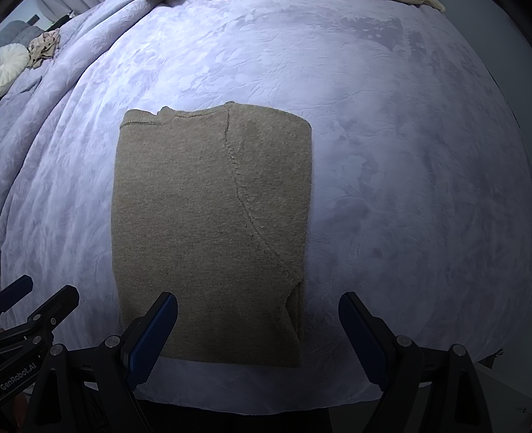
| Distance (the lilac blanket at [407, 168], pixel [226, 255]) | 9 inches |
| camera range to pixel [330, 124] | 9 inches |
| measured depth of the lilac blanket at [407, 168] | 9 inches |
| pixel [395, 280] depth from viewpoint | 8 inches |
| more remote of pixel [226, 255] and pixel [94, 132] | Pixel [94, 132] |
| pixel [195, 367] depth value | 8 inches |
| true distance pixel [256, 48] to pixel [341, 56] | 5 inches |
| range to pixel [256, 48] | 11 inches |
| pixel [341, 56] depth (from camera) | 10 inches |
